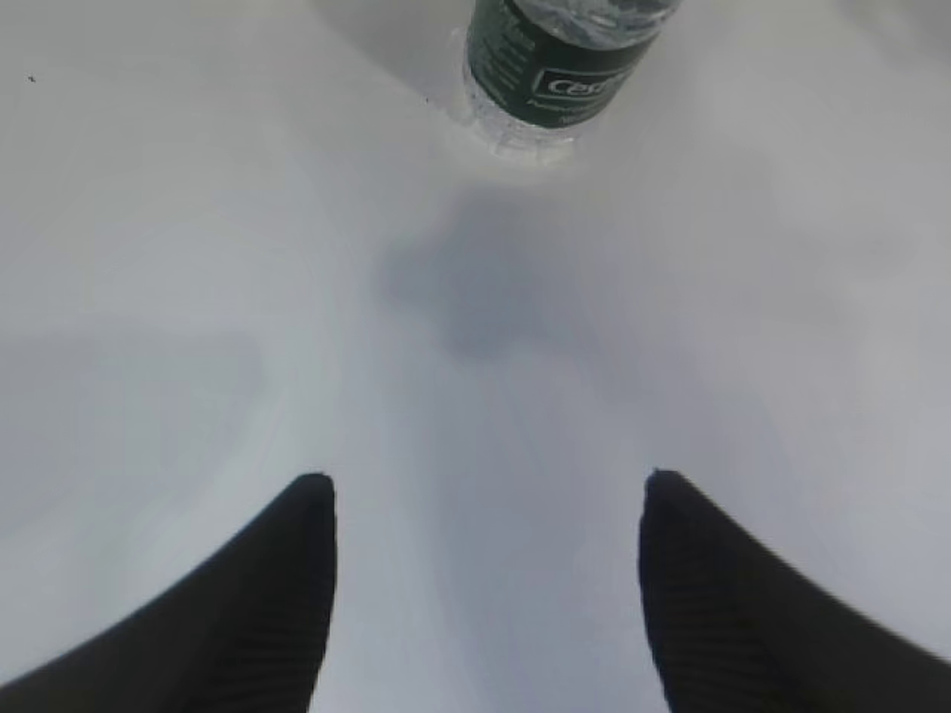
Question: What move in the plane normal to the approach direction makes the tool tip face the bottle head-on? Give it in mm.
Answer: right: 16, then up: 70

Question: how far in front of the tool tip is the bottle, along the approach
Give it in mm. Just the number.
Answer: 108

